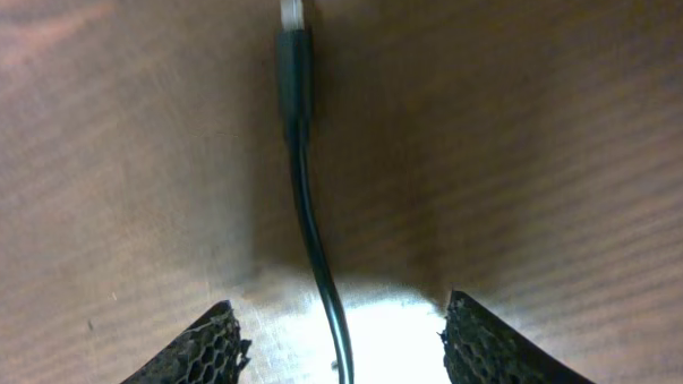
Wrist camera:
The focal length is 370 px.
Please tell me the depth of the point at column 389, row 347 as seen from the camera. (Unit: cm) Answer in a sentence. From where the picture was taken, the point at column 389, row 347 is about 11.3 cm away.
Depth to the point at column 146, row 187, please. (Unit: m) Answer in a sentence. Measured from the camera, the point at column 146, row 187 is 0.112 m away.
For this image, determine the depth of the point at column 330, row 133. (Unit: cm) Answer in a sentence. Looking through the camera, the point at column 330, row 133 is about 10.4 cm away.
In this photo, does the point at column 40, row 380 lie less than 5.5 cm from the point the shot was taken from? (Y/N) N
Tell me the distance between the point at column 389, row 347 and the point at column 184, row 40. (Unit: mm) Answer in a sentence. As the crow flies, the point at column 389, row 347 to the point at column 184, row 40 is 110 mm.
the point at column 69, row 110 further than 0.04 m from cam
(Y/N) Y
